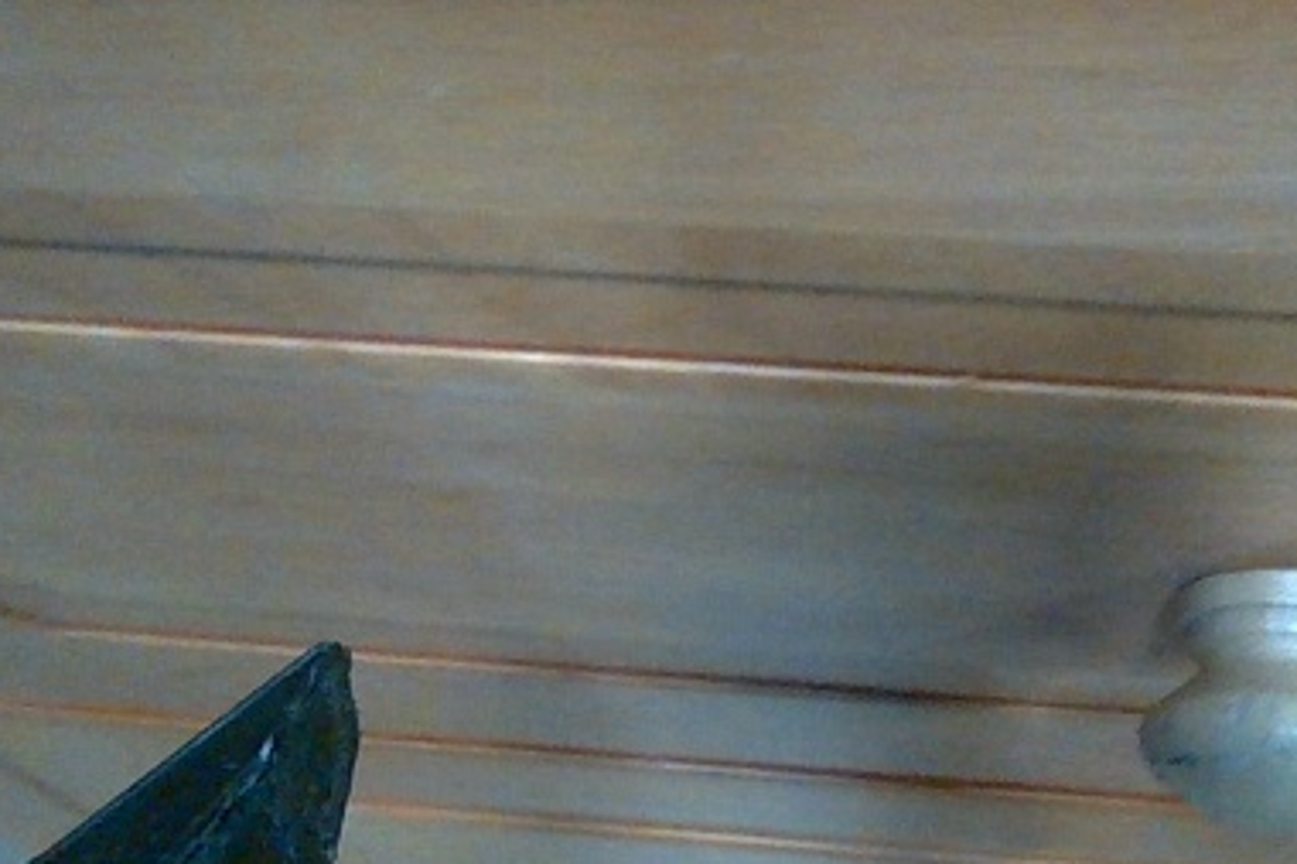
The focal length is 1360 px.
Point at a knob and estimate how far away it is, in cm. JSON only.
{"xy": [1285, 705], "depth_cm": 10.9}
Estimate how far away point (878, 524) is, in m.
0.116
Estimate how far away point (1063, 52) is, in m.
0.072
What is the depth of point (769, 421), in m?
0.104
